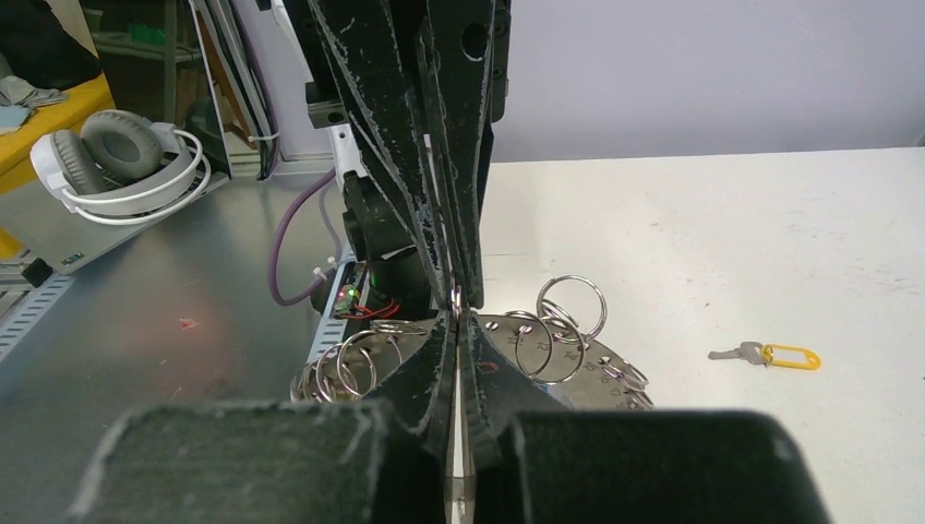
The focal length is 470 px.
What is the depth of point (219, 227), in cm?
63.7
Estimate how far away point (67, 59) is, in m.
2.313
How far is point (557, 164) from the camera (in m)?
0.692
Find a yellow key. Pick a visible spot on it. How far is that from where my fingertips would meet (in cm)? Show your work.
Where the fingertips would meet: at (459, 322), depth ≈ 14.9 cm
Yellow key: at (811, 365), depth ≈ 41.4 cm
Ahead = object depth - fingertip depth = 41.4 - 14.9 = 26.5 cm
Right of the fingertips ≈ 30.9 cm
Down from the fingertips ≈ 7.0 cm
Straight-line distance = sqrt(ahead^2 + right^2 + down^2) = sqrt(26.5^2 + 30.9^2 + 7.0^2) = 41.3 cm
